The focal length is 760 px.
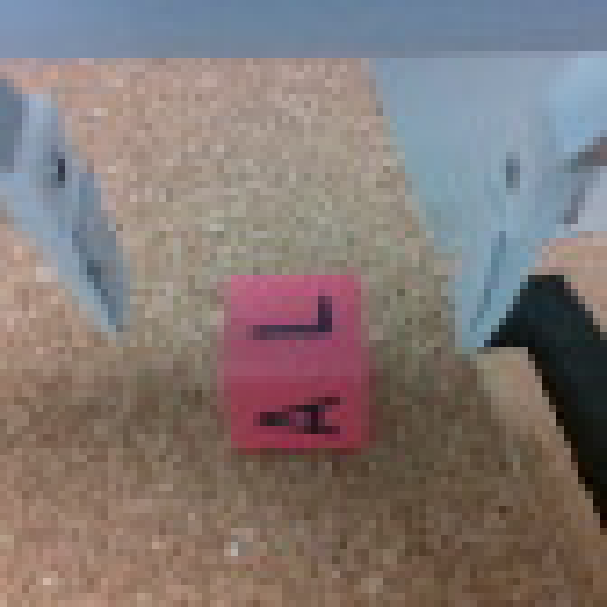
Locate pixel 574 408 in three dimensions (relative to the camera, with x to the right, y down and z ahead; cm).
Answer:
(10.2, 4.0, 29.6)

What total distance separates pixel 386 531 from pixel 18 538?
0.094m

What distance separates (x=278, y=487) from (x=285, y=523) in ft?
0.034

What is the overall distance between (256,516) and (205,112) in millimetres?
173

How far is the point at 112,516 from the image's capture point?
19.9 centimetres

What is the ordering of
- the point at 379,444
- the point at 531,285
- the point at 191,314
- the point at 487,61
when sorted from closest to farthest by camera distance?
1. the point at 379,444
2. the point at 191,314
3. the point at 531,285
4. the point at 487,61

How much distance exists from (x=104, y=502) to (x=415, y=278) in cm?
11.7

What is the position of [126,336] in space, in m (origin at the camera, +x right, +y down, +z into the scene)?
(-0.057, 0.010, 0.236)

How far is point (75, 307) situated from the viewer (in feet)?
0.801

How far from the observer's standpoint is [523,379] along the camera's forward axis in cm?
47.0

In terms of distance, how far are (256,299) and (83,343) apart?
0.071m

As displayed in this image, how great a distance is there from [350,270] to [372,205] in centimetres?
3.1

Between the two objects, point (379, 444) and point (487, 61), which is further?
point (487, 61)

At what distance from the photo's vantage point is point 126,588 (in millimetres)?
188

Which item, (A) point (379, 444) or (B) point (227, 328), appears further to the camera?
(A) point (379, 444)

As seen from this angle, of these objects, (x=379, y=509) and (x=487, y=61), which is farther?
(x=487, y=61)

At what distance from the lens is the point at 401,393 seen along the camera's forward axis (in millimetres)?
220

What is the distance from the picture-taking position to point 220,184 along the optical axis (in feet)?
0.915

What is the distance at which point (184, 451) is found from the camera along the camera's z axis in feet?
0.691

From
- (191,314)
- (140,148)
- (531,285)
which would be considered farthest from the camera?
(531,285)

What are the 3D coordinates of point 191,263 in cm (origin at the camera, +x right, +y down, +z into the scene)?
(-4.0, -1.4, 25.5)

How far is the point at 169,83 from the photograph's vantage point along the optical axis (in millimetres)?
318

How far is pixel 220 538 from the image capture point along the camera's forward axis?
0.195 metres
